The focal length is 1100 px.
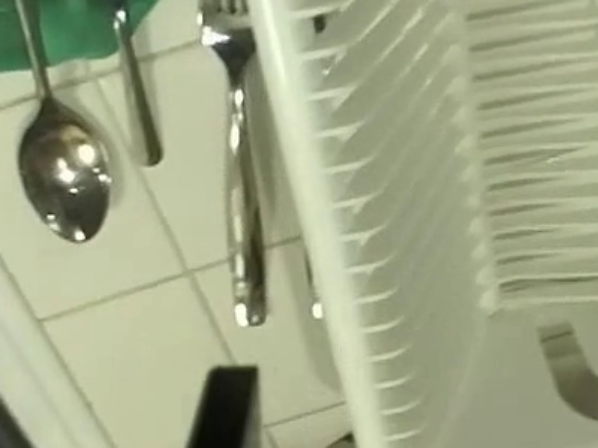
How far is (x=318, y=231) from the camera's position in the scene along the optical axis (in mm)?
417

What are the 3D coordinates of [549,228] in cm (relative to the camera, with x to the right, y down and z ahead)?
(12.5, 0.2, 54.1)

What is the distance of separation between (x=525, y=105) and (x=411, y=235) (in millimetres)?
105

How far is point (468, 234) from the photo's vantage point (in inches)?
20.99

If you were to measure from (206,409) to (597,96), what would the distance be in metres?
0.412

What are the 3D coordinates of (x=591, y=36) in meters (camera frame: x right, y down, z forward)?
(0.134, -0.086, 0.501)

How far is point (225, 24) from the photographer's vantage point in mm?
487

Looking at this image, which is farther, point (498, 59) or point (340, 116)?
point (498, 59)

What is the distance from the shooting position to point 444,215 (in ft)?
1.633

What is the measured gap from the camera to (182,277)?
1.836 feet

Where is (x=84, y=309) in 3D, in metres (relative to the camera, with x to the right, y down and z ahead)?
(-0.109, 0.044, 0.566)

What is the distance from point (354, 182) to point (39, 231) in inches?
7.59

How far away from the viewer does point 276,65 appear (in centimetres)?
38.0

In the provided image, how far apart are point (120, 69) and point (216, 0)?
54mm

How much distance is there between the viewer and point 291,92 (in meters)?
0.383

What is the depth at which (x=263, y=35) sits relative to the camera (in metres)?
0.377

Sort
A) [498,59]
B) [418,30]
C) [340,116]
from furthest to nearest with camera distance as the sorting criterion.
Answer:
1. [498,59]
2. [418,30]
3. [340,116]

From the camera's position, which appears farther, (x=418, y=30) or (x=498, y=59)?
(x=498, y=59)

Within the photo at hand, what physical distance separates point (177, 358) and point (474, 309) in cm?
16.0

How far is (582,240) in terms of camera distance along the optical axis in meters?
0.540

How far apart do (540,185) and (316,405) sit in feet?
0.595

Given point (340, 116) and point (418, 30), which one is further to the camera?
point (418, 30)

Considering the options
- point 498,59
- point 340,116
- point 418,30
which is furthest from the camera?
point 498,59
